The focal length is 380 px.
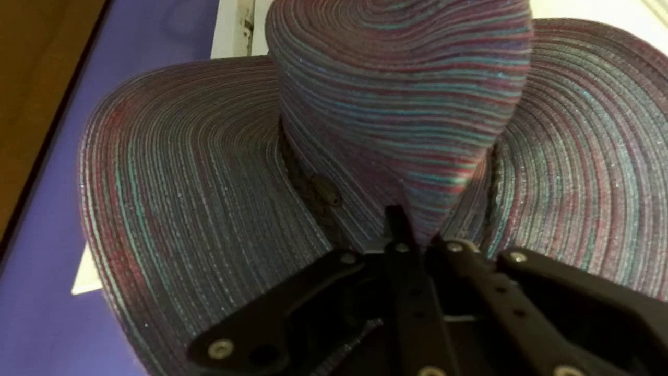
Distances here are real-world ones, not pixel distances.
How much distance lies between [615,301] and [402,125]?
0.08 metres

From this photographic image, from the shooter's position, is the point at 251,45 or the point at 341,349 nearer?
the point at 341,349

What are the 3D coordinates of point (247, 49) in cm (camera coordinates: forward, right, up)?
(54.7, -12.4, 20.0)

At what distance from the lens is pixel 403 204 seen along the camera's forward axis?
0.508 ft

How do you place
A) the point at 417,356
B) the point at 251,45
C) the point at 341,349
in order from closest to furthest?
the point at 417,356
the point at 341,349
the point at 251,45

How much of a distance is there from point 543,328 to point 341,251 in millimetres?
60

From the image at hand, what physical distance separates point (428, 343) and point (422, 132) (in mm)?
81

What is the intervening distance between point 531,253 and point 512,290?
3.0 cm

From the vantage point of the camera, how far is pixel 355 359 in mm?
85

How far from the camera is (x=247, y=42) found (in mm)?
553

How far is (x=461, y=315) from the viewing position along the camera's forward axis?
0.11 meters

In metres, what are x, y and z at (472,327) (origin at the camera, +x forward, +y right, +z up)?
(0.093, 0.033, -0.033)

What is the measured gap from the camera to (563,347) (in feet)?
0.24

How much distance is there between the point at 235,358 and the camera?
8.3 cm

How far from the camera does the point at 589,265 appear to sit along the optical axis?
0.507ft

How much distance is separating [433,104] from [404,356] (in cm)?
9.0

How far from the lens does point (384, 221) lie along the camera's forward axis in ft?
0.53

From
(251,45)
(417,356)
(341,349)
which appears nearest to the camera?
(417,356)

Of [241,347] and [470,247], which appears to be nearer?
[241,347]

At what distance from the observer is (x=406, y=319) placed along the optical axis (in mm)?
86

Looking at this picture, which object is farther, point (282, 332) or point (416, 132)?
point (416, 132)

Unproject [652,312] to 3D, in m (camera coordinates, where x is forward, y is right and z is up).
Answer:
(0.094, 0.078, -0.030)
